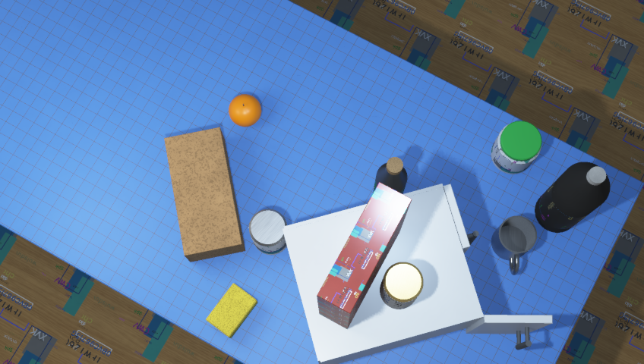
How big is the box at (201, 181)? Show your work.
Real span ~ 25.1 cm
Opposite edges: (192, 133), (215, 256)
Apparent span = sqrt((215 - 192)**2 + (256 - 133)**2) = 125 px
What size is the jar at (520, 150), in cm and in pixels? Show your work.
Real span ~ 8.4 cm
Opposite edges: (498, 135), (534, 159)
Apparent span = sqrt((534 - 498)**2 + (159 - 135)**2) = 43 px
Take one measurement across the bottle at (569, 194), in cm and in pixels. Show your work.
Real span ~ 8.3 cm
Opposite edges: (556, 181), (588, 214)
Apparent span = sqrt((588 - 556)**2 + (214 - 181)**2) = 46 px
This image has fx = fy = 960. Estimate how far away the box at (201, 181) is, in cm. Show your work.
Depth = focal length * real span / apparent span = 960 * 25.1 / 125 = 192.8 cm
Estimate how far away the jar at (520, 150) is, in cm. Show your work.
Depth = focal length * real span / apparent span = 960 * 8.4 / 43 = 187.5 cm
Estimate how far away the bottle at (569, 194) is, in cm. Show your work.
Depth = focal length * real span / apparent span = 960 * 8.3 / 46 = 173.2 cm
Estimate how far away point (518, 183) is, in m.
1.96
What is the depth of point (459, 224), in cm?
169.7
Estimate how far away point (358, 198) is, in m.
1.96
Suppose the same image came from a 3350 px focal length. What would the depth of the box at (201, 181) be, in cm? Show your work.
Depth = focal length * real span / apparent span = 3350 * 25.1 / 125 = 672.7 cm
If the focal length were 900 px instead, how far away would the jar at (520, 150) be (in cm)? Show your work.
Depth = focal length * real span / apparent span = 900 * 8.4 / 43 = 175.8 cm
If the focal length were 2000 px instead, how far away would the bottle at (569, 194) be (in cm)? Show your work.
Depth = focal length * real span / apparent span = 2000 * 8.3 / 46 = 360.9 cm
